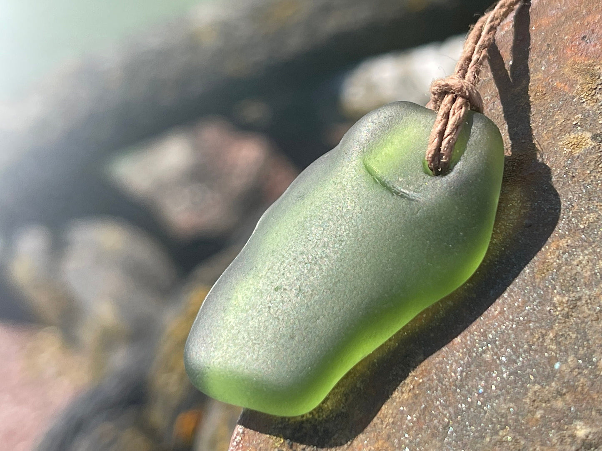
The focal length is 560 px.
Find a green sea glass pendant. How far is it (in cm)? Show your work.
Pixel: (346, 261)
Edge pixels: (206, 393), (490, 121)
Size in the image = √((490 - 206)² + (393 - 121)²) = 393 px
Real size ≈ 3.8 cm
Depth = focal length · real size / size in the image = 560 · 3.8 / 393 = 5.4 cm
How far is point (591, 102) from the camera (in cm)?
6.1
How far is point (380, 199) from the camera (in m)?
0.055
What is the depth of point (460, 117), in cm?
5.4
